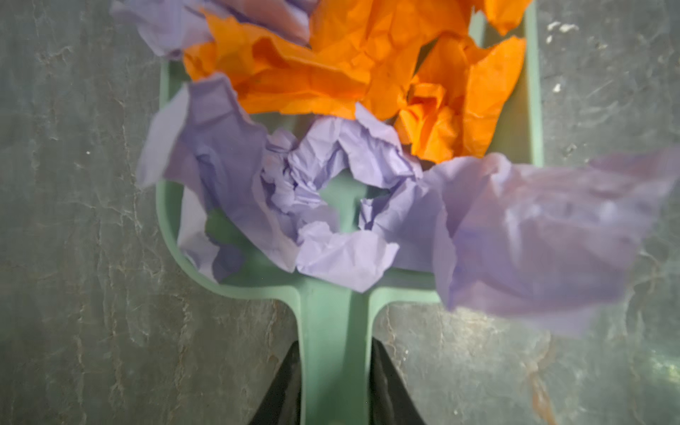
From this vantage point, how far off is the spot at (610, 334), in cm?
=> about 10.3 cm
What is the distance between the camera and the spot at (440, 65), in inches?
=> about 3.4 in
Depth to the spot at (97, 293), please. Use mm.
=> about 129 mm
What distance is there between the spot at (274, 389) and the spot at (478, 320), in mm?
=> about 92 mm
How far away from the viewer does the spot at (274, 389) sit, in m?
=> about 0.069 m
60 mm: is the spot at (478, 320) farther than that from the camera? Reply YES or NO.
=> YES
